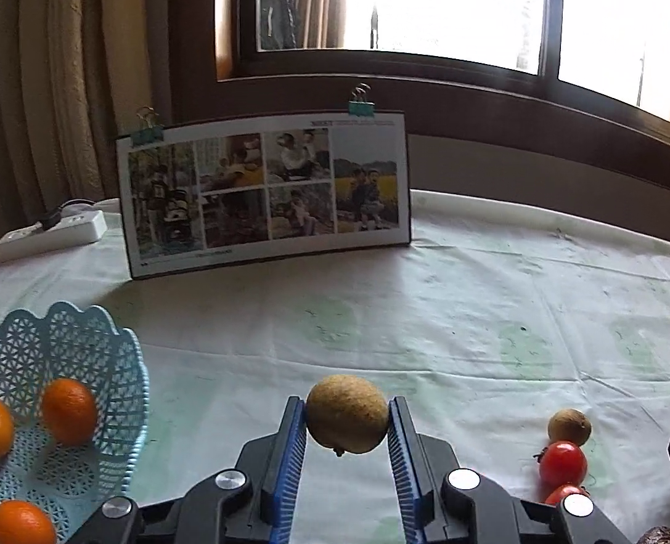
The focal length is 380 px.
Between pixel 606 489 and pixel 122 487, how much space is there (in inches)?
9.83

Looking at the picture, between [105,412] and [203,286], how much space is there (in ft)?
0.53

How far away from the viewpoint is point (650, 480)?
148 mm

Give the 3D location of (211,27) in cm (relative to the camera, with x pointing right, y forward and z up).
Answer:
(-25.6, 64.0, 51.7)

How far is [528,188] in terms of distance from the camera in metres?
0.71

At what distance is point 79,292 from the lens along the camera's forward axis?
0.32 metres

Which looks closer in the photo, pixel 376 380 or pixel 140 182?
pixel 376 380

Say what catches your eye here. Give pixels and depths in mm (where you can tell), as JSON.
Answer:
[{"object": "white power strip", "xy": [52, 231], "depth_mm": 403}, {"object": "photo board", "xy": [264, 194], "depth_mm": 357}, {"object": "dark-framed window", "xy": [464, 3]}, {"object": "counter", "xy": [471, 305], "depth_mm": 309}]

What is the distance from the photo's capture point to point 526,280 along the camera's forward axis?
344 mm

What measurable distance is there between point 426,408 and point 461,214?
31.1cm

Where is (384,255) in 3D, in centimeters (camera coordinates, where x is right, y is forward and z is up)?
(4.9, 38.0, 1.7)

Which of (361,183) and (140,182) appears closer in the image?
(140,182)

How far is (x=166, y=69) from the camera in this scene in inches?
27.09

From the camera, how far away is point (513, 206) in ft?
1.51

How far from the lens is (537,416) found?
0.21 meters

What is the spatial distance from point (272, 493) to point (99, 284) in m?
0.35

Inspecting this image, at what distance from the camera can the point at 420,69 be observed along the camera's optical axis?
2.439 ft

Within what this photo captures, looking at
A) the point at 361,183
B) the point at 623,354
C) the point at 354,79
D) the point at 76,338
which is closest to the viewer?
the point at 76,338
